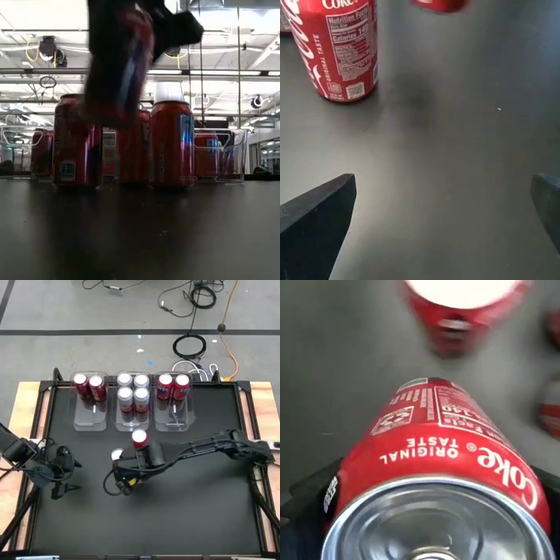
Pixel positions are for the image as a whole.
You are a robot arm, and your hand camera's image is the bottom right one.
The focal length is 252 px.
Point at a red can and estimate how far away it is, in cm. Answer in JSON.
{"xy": [437, 477], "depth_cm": 6.0}
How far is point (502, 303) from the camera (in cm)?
12.1
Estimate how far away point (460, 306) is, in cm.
11.9
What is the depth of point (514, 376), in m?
0.23
